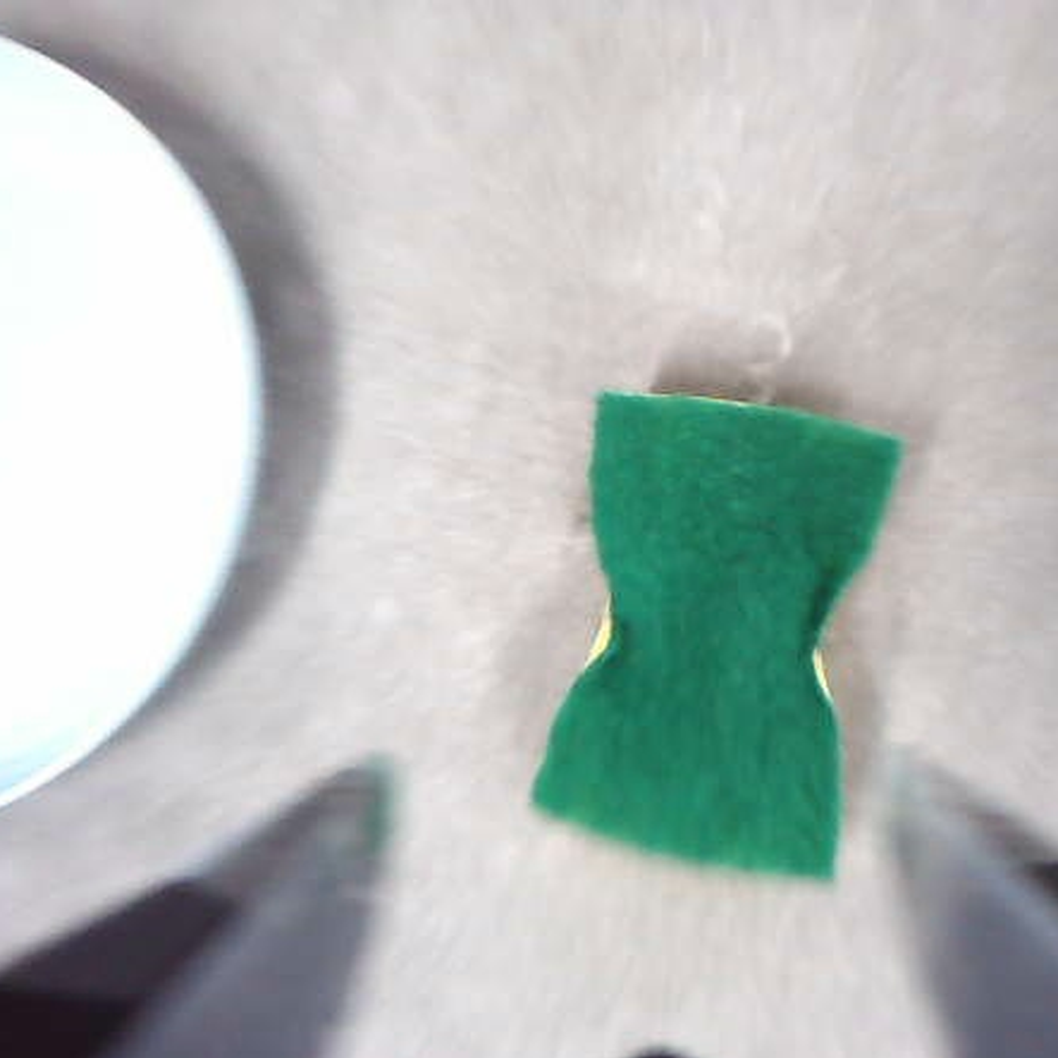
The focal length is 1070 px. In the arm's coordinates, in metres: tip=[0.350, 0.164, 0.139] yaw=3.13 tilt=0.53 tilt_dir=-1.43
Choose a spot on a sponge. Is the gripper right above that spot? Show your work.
Sponge: pixel (636, 801)
Where the gripper would land: (676, 761)
Error right in the picture ≈ -0.009 m
Error up in the picture ≈ -0.008 m
Picture right, in the arm's axes = (cos(yaw), sin(yaw)) = (cos(3.13), sin(3.13)) = (-1.000, 0.012)
Picture up, in the arm's axes = (-sin(yaw), cos(yaw)) = (-0.012, -1.000)
Move = error right * picture right + error up * picture up = -0.009 * (-1.000, 0.012) + (-0.008) * (-0.012, -1.000) = (0.009, 0.008) m
Target = tip + move = (0.350, 0.164) + (0.009, 0.008) = (0.359, 0.172) m
Length of the move = sqrt(0.009^2 + 0.008^2) = 0.012 m
Lined up (within 0.02 m)? 0.012 < 0.02, so yes
